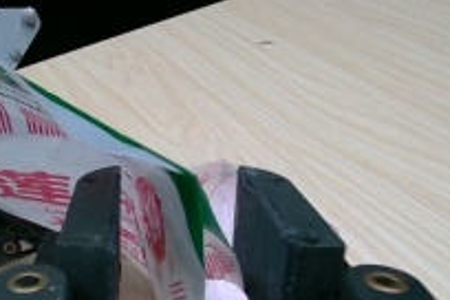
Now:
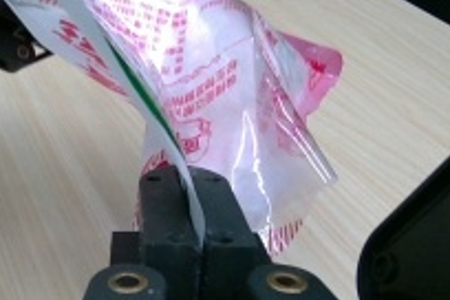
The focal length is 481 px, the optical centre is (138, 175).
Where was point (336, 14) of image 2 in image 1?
[376, 23]
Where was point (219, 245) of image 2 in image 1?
on the gripper
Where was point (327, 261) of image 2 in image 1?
out of view
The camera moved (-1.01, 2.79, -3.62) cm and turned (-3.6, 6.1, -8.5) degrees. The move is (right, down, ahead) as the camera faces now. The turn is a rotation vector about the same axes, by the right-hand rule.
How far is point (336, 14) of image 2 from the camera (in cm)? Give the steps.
Same point in image 1: (376, 23)
Lens distortion: small
Without the rotation = (376, 23) rotated by (3.6, -6.1, 8.5) degrees = (340, 30)
Shift in y = 30 - 14 = 16 px
Pixels from centre = 30 - 175 = -145 px
Depth = (focal length * move down - pixels from centre * move ahead) / shift = (481 * 2.79 - (-145) * (-3.62)) / 16 = (1341.99 - 524.9) / 16 = 817.09 / 16 = 51.1 cm
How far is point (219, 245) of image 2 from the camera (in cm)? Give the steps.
Same point in image 1: it moves with the camera, so can't triangulate
Depth ≈ 7.7 cm
